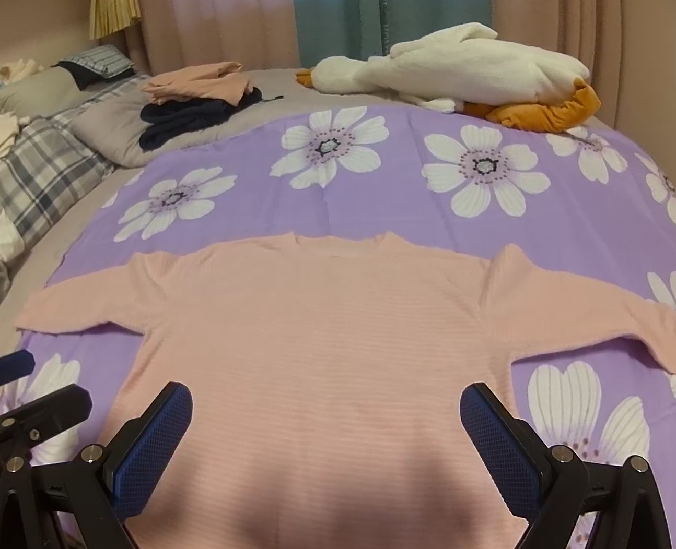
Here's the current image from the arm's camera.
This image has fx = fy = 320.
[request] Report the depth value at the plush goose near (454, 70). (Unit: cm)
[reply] 55.9
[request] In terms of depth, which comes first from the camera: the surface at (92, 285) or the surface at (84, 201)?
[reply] surface at (92, 285)
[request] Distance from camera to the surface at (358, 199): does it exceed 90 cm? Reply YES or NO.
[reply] NO
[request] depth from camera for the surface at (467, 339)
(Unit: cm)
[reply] 28.3
